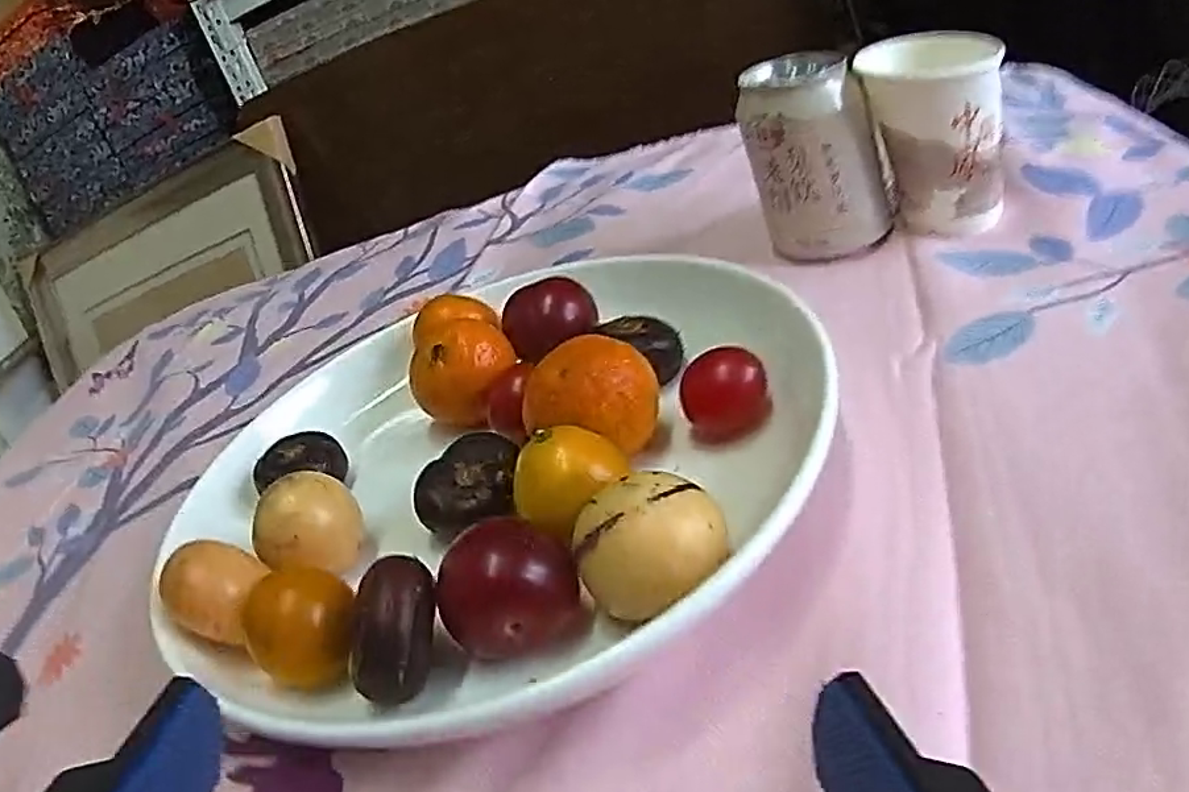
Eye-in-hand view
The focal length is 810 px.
[request] Would nudging the drink can at (804, 121) rightward in the camera's view give it more room from the orange at (592, 382)? Answer in JSON.
[reply] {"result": "yes"}
[request] If you were aiming the camera, would you swing it right or left to put the white plate at (357, 413) dead centre? Answer in JSON.
[reply] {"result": "left"}
[request] If the dark fruit at (504, 585) is to end up where the drink can at (804, 121) is now, must it go left or right in the camera view? Answer in JSON.
[reply] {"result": "right"}
[request] In standard image pixel coordinates, would the check x(the dark fruit at (504, 585)) < x(the paper cup at (928, 84)) pass? Answer in JSON.
[reply] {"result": "yes"}
[request] Nudge the paper cup at (928, 84) a little leftward in the picture: are the orange at (592, 382) and the paper cup at (928, 84) then closer together or further apart? Answer in JSON.
[reply] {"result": "closer together"}
[request] Of two statements, 'the white plate at (357, 413) is left of the centre' and 'the white plate at (357, 413) is right of the centre', which is true, the second or the first? Answer in JSON.
[reply] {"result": "the first"}
